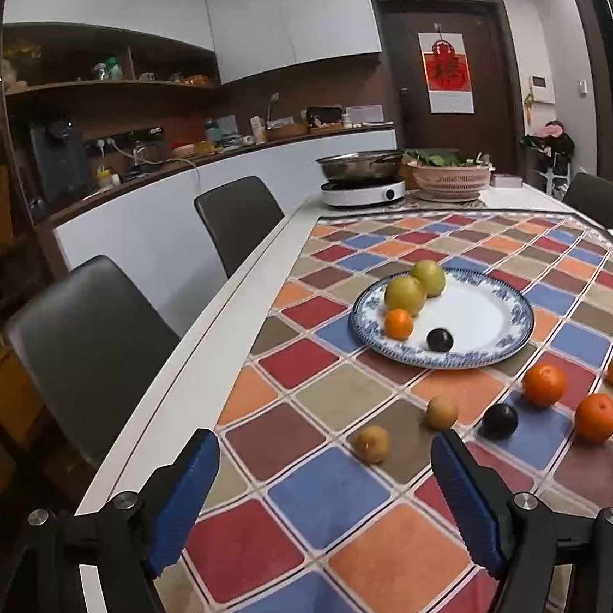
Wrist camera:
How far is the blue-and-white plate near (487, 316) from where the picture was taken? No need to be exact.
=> 361 millimetres
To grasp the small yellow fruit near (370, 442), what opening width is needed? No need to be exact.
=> 27 millimetres
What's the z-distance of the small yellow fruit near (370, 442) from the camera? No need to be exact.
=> 232 millimetres
